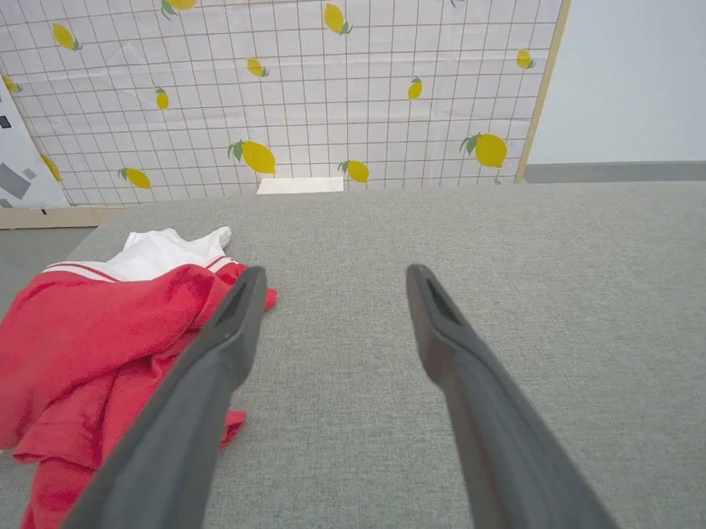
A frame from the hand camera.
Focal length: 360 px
The spot at (250, 128) appears at a camera distance of 84.6 centimetres.
The garment located at (94, 352) appears at a camera distance of 18.1 centimetres.
The spot at (271, 109) appears at a camera distance of 82.2 centimetres.
The spot at (648, 349) appears at a camera distance of 24.5 centimetres.
